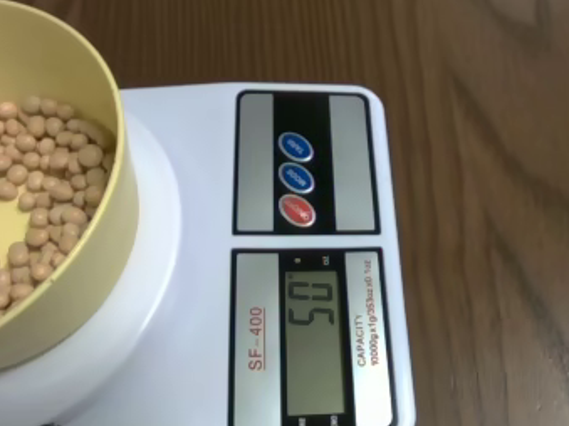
What width must the gripper clear to close on the display (cm)? Roughly is fine. approximately 2cm
What's the camera depth reading for the display (cm)? Roughly is fine. approximately 20cm
The display, length end to end (cm)? Roughly is fine. approximately 5cm
